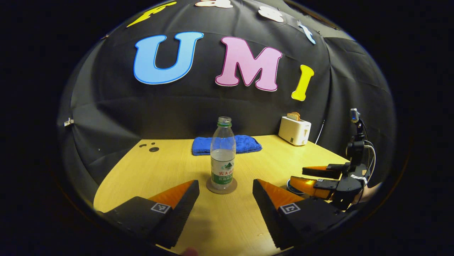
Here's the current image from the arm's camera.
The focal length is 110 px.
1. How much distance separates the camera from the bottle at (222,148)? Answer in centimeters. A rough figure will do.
26 cm
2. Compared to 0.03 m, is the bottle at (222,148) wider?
Yes
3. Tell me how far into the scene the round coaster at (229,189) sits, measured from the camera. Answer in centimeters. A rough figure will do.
32 cm
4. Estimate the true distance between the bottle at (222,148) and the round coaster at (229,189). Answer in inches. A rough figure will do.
7 in
